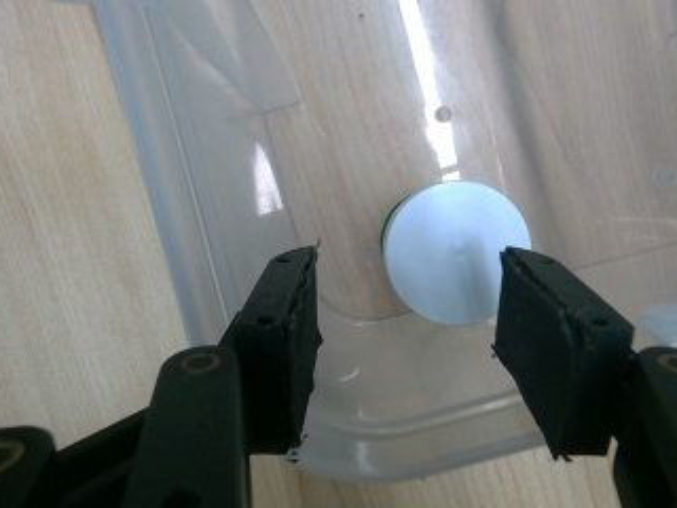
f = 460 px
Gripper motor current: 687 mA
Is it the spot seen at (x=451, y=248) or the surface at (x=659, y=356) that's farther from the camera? spot seen at (x=451, y=248)
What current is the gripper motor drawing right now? The gripper motor is drawing 687 mA.
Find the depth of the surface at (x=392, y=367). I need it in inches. 7.3
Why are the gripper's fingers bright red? They aren't red; the gripper's fingers are black.
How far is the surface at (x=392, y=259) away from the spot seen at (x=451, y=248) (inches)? 0.6
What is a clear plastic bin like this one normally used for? It is normally used for holding and storing things while letting you see what's inside.
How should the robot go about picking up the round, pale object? It should centre the object between its fingers and close them gently on opposite sides of the rim.
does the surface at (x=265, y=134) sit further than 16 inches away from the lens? no
